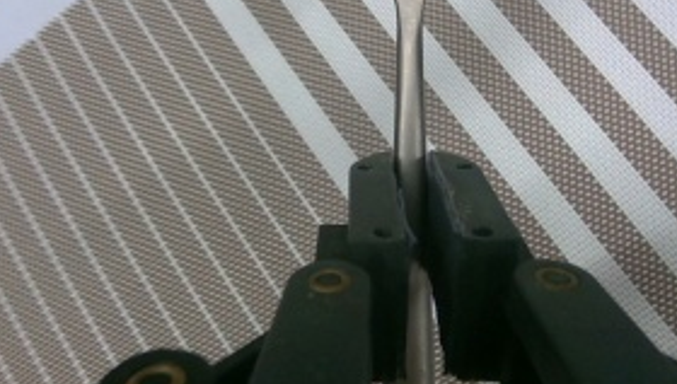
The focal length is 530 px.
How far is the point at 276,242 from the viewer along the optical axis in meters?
0.18

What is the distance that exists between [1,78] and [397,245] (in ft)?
0.67

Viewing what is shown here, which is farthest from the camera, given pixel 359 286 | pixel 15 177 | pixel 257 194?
pixel 15 177

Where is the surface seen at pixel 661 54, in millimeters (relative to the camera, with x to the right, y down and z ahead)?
(103, -44, 159)

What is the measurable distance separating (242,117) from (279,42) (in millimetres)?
30

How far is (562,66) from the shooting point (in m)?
0.17

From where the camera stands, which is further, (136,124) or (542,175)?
(136,124)

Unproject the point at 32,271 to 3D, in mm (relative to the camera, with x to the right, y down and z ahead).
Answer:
(-113, 29, 202)

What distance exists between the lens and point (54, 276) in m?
0.20

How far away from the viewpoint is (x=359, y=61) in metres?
0.18

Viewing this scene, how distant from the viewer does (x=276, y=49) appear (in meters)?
0.19

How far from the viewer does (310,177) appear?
7.14 inches

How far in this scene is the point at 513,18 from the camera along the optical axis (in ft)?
0.56

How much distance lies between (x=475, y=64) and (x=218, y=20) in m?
0.09

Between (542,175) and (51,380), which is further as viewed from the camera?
(51,380)

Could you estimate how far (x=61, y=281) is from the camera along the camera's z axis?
19.9 cm

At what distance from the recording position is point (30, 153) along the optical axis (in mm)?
205

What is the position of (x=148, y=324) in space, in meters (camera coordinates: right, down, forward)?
(-0.066, 0.046, 0.191)

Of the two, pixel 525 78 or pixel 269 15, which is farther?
pixel 269 15

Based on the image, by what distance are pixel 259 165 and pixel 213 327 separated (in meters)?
0.06

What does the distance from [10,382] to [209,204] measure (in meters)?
0.10

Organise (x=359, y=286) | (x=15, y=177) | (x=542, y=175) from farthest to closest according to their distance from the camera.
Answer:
(x=15, y=177) → (x=542, y=175) → (x=359, y=286)

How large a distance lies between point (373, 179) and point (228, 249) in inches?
4.26
